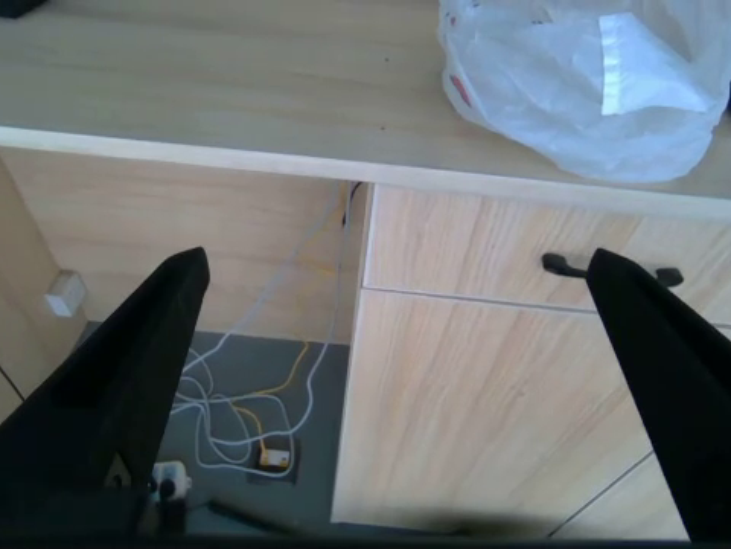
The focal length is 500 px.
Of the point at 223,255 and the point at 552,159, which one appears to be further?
the point at 223,255

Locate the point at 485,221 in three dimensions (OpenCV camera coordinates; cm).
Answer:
(9.9, -4.4, 41.5)

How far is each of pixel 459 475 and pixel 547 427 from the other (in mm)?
197

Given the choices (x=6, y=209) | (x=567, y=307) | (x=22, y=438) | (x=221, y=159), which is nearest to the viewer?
(x=22, y=438)

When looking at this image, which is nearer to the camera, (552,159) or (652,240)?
(552,159)

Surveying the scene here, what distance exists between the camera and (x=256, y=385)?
1218 millimetres

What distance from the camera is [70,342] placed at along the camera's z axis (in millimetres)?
1254

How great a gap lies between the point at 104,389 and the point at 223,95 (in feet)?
1.289

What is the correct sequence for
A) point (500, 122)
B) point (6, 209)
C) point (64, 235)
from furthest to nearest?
1. point (64, 235)
2. point (6, 209)
3. point (500, 122)

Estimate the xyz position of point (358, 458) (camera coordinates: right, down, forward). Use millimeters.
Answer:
(-11, 283, 766)

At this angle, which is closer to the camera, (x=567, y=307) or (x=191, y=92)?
(x=191, y=92)

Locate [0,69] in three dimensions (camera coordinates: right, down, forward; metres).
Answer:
(-0.315, -0.177, 0.428)

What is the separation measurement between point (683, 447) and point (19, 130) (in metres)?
0.443

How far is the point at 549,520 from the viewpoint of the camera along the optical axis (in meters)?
0.907

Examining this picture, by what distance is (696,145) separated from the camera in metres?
0.364

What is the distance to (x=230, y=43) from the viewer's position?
0.498 m

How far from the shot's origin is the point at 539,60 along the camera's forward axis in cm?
27.8

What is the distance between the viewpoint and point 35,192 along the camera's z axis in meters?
0.991

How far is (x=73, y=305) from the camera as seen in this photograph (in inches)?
46.59

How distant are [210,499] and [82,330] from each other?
577mm

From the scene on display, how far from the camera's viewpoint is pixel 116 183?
0.966m

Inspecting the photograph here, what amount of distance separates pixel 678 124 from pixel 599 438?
481 millimetres

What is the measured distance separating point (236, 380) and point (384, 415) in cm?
66.0
